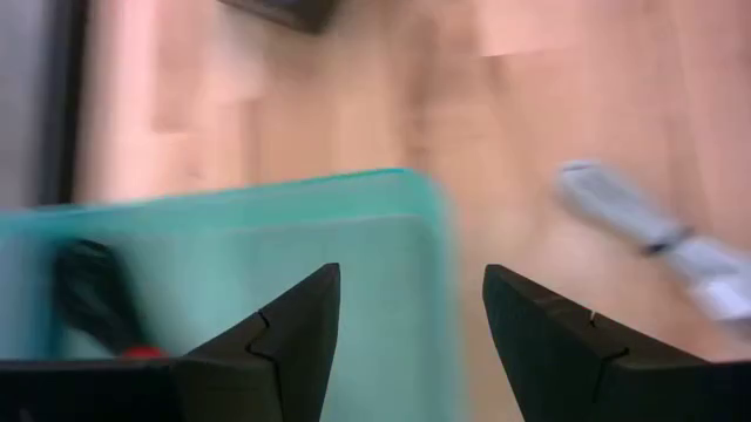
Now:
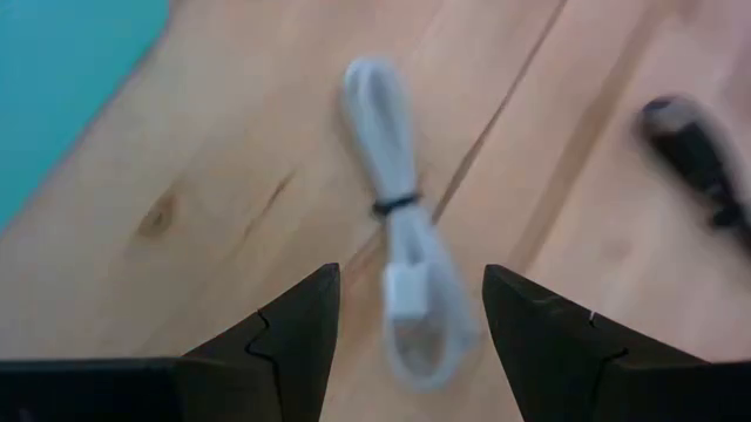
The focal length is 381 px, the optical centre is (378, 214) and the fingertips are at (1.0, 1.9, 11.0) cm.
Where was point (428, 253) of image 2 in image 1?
[737, 265]
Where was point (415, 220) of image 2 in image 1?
[705, 246]
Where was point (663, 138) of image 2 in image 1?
out of view
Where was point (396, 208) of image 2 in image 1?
[677, 242]
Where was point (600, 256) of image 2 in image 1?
out of view
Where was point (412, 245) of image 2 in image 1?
[718, 263]
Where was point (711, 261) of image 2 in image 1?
out of view
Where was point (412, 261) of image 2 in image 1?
[729, 274]
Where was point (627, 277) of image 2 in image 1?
out of view
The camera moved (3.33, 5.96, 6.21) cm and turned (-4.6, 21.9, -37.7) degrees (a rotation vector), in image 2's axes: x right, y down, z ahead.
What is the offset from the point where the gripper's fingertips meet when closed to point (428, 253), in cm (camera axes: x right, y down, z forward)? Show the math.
Match in image 1: (737, 265)
Lens distortion: small
Corrected for the turn = (737, 265) rotated by (4.6, -21.9, 37.7) degrees = (462, 352)
Disparity in y = 352 - 253 = 99 px
Pixels from centre = 352 - 214 = 138 px
Depth = (focal length * move down - pixels from centre * move ahead) / disparity = (381 * 5.96 - 138 * 6.21) / 99 = (2270.76 - 856.98) / 99 = 1413.78 / 99 = 14.3 cm
Right of the camera = (x - centre x) * depth / focal length = (428 - 378) * 14.3 / 381 = 1.9 cm
Down from the camera = (y - centre y) * depth / focal length = (253 - 214) * 14.3 / 381 = 1.5 cm
Offset = (right, down, depth) - fingertips = (1.9, 1.5, 14.3) - (1.0, 1.9, 11.0) = (0.9, -0.4, 3.3) cm
Between the fingers? no
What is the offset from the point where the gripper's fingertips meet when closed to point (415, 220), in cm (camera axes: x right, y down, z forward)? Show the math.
Match in image 1: (705, 246)
Lens distortion: small
Corrected for the turn = (705, 246) rotated by (4.6, -21.9, 37.7) degrees = (455, 328)
Disparity in y = 328 - 220 = 108 px
Pixels from centre = 328 - 214 = 114 px
Depth = (focal length * move down - pixels from centre * move ahead) / disparity = (381 * 5.96 - 114 * 6.21) / 108 = (2270.76 - 707.94) / 108 = 1562.82 / 108 = 14.5 cm
Right of the camera = (x - centre x) * depth / focal length = (415 - 378) * 14.5 / 381 = 1.4 cm
Down from the camera = (y - centre y) * depth / focal length = (220 - 214) * 14.5 / 381 = 0.2 cm
Offset = (right, down, depth) - fingertips = (1.4, 0.2, 14.5) - (1.0, 1.9, 11.0) = (0.4, -1.7, 3.5) cm
Between the fingers? no
